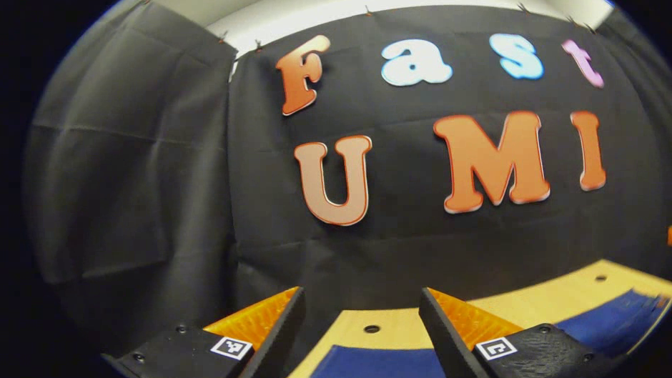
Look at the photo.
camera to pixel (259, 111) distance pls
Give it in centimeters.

Maybe 92.0 centimetres.

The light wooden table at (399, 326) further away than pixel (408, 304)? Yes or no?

no

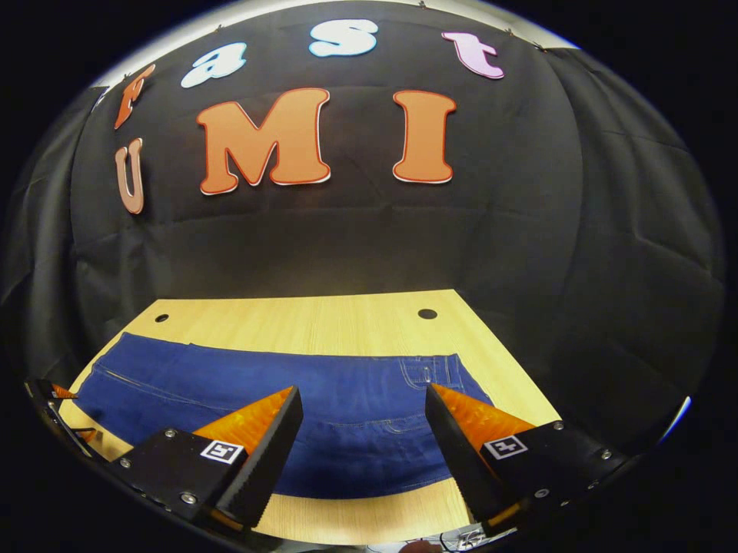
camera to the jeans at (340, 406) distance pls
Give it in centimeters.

Maybe 32.9 centimetres.

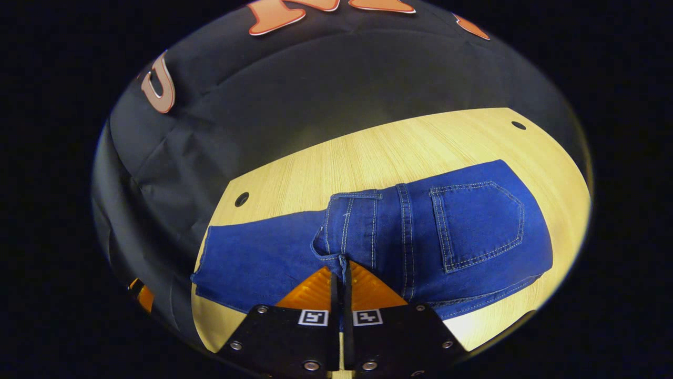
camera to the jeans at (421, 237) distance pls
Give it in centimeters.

Maybe 15.0 centimetres.

